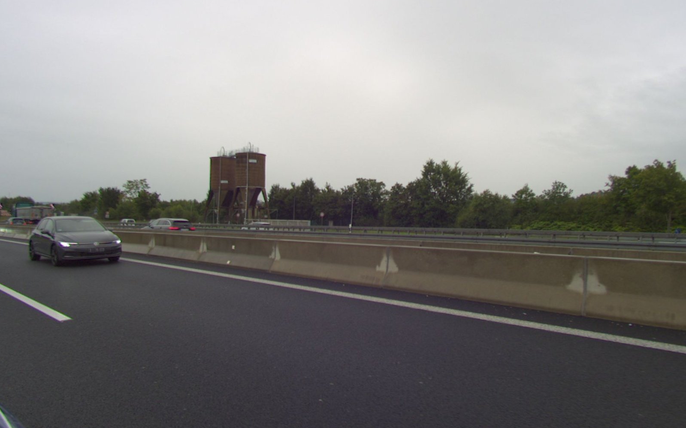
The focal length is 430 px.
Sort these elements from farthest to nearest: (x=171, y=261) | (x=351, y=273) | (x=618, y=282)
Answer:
(x=171, y=261) → (x=351, y=273) → (x=618, y=282)

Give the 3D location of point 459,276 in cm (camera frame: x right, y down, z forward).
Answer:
(201, 105, 740)

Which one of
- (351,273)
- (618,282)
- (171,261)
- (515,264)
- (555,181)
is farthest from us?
(555,181)

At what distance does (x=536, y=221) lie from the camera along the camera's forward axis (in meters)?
75.1

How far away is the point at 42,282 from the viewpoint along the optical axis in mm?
9836

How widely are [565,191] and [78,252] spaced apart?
7817cm

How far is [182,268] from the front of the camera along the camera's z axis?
482 inches

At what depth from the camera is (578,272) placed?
6199 mm

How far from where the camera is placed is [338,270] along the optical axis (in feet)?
30.3

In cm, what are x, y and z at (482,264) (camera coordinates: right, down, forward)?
(234, 83, 717)

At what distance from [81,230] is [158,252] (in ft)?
7.94

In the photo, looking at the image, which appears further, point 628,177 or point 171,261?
point 628,177

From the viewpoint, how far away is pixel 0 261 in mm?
14889

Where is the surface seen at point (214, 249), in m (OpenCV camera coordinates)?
(-3.78, 1.00, 12.65)

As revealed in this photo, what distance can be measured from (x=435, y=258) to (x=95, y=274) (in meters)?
8.74

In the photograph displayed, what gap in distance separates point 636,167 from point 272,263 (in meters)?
71.7

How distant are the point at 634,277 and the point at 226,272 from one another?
8.95 m

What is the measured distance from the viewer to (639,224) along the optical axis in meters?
61.4

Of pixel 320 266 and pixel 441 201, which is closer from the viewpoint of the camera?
pixel 320 266

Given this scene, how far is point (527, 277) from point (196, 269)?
864cm

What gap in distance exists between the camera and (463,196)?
221 ft

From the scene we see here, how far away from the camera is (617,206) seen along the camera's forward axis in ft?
219

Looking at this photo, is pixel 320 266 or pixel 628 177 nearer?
pixel 320 266
